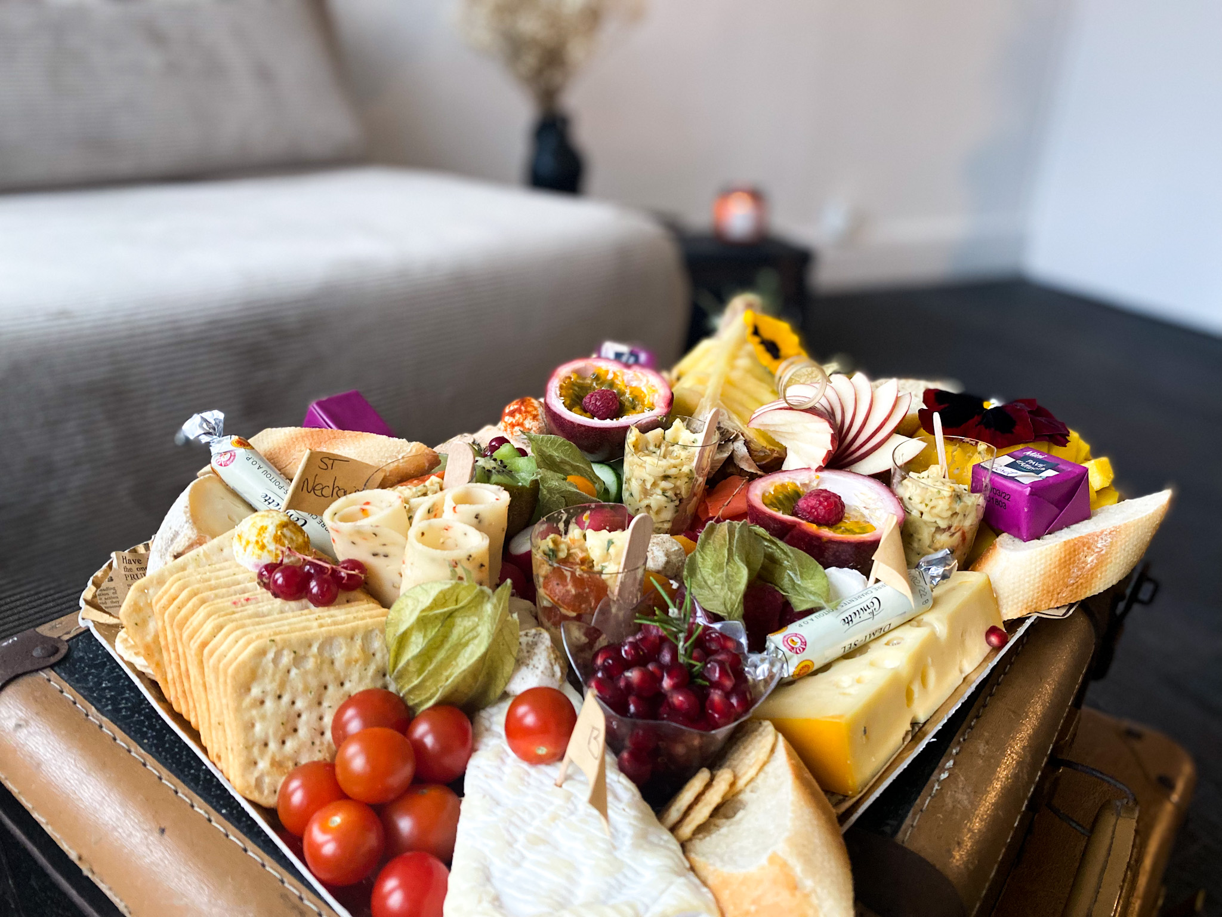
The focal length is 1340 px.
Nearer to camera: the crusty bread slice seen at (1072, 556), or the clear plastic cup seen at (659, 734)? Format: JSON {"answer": "clear plastic cup"}
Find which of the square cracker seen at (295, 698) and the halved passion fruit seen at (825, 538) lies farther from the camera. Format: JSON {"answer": "halved passion fruit"}
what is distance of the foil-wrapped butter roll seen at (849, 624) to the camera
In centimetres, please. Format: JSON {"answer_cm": 50}
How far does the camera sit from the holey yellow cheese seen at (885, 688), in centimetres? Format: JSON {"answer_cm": 48}
